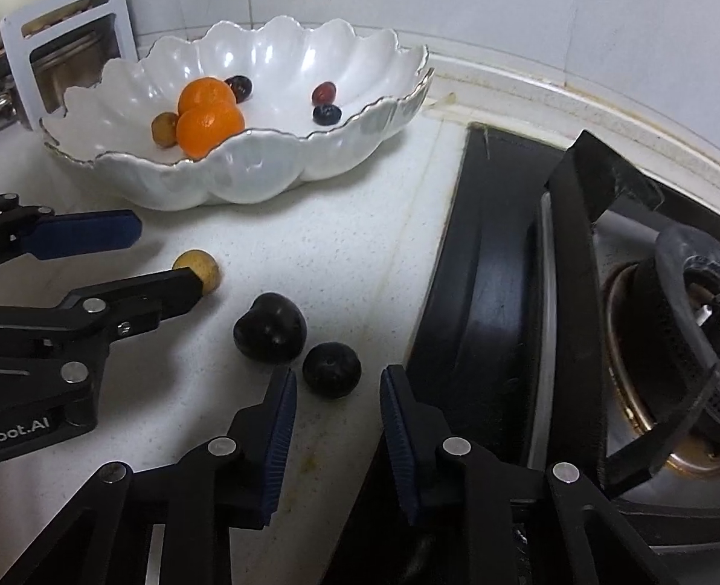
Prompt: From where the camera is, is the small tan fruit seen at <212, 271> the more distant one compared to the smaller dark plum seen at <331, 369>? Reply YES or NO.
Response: YES

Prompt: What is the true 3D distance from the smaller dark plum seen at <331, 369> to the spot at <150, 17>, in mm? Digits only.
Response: 520

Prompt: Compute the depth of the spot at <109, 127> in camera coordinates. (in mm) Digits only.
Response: 227

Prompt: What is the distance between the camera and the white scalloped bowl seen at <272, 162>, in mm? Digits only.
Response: 153

